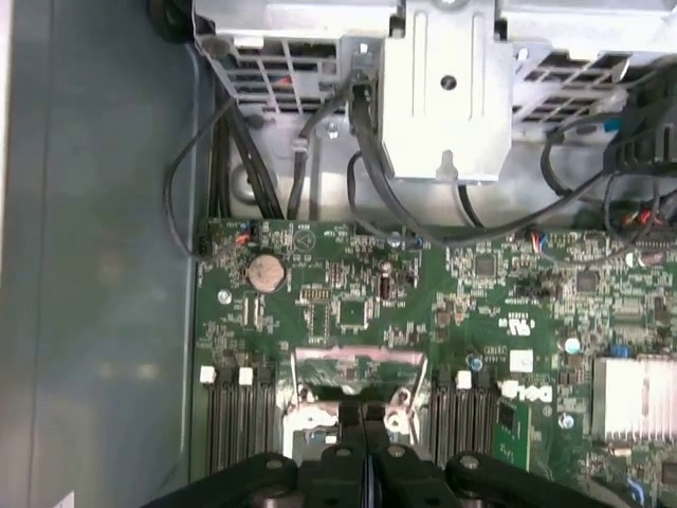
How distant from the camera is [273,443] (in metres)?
0.233

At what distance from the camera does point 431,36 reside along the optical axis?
0.511ft

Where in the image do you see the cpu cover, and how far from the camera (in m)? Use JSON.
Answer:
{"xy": [358, 368], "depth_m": 0.235}

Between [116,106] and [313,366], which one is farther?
[313,366]

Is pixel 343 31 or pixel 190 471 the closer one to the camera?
pixel 343 31

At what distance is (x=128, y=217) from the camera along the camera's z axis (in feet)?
0.535

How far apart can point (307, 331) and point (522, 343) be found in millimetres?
121

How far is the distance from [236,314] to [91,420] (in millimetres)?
101

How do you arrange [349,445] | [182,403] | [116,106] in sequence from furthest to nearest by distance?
[182,403]
[116,106]
[349,445]

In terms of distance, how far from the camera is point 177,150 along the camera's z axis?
209 mm

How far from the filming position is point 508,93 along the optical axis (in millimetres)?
156

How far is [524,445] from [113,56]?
0.242 meters

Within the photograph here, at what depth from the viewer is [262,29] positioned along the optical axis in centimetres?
15.8

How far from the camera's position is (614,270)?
0.236 metres

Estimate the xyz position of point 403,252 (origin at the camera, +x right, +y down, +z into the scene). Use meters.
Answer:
(0.038, -0.004, 0.237)

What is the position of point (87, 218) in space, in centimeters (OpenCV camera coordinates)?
(-8.0, -1.3, 13.4)

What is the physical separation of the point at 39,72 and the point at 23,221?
0.129 ft

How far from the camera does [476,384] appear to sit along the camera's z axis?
0.220m
